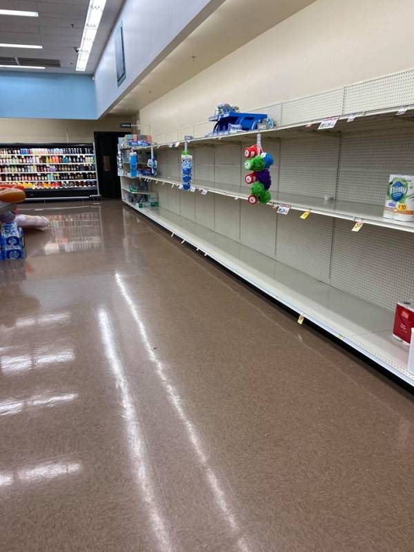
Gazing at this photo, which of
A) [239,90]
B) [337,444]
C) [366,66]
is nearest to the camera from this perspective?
[337,444]

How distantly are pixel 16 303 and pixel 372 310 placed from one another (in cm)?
344

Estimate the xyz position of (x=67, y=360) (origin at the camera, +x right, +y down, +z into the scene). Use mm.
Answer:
(-1024, 623, 2854)

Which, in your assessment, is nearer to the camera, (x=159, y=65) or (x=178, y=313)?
(x=178, y=313)

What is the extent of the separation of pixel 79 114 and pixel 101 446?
44.0ft

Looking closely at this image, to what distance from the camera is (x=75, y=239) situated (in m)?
7.30

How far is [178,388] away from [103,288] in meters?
2.31

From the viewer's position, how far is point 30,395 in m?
2.43

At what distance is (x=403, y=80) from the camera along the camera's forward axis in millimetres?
2670

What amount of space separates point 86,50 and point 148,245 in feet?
20.9

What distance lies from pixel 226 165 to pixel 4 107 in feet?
33.5

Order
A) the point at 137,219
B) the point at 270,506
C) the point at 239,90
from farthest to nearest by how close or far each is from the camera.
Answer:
the point at 137,219 > the point at 239,90 > the point at 270,506

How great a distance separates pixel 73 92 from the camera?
42.4 ft

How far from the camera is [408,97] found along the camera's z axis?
2.65m

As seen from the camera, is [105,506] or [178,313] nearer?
[105,506]

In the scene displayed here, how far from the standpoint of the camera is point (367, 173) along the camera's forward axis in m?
3.18

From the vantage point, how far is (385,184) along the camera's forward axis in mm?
3033

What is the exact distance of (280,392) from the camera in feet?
7.95

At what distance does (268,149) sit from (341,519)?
3.87m

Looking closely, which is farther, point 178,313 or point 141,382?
point 178,313

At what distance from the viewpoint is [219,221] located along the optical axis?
6.33 meters

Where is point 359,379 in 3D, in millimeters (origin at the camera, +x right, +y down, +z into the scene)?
(1000, 678, 2547)

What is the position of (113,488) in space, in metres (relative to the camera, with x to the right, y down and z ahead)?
(-0.41, 0.94, 1.71)
